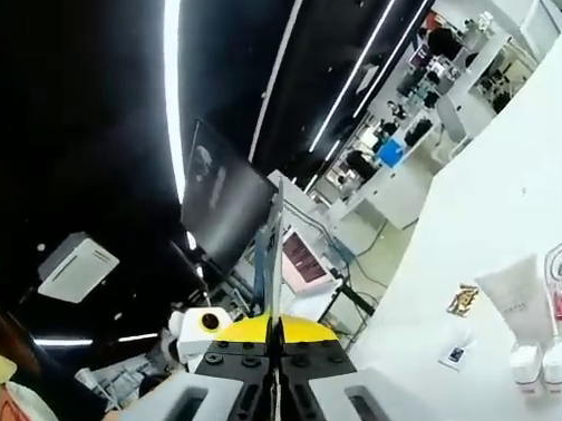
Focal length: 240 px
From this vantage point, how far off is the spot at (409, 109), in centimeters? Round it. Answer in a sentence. The distance from the camera to the spot at (409, 109) is 445 centimeters.
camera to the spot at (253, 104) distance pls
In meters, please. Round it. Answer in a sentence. The spot at (253, 104) appears at a camera distance of 3.05 meters.
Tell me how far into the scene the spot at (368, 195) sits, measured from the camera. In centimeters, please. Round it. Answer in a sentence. Along the camera's viewing axis, the spot at (368, 195) is 303 centimeters out.
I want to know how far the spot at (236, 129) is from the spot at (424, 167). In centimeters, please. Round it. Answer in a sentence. Measured in 3D, the distance from the spot at (236, 129) to the spot at (424, 167) is 258 centimeters.
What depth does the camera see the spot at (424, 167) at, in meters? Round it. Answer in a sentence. The spot at (424, 167) sits 2.43 meters from the camera.
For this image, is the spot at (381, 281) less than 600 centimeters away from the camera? Yes
